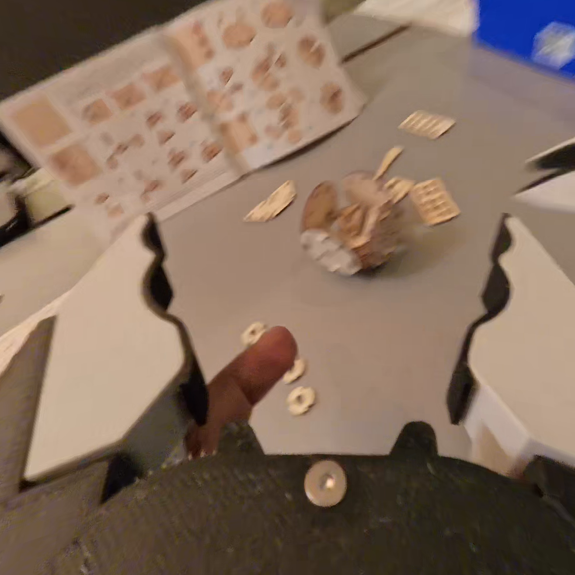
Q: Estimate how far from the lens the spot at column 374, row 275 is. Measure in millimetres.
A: 293 mm
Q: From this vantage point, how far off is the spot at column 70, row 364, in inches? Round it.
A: 3 in
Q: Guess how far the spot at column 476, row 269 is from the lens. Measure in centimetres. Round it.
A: 26 cm
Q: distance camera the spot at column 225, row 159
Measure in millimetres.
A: 414 mm
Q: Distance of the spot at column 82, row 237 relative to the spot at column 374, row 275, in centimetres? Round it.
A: 37 cm
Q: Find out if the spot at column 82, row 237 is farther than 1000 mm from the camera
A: No
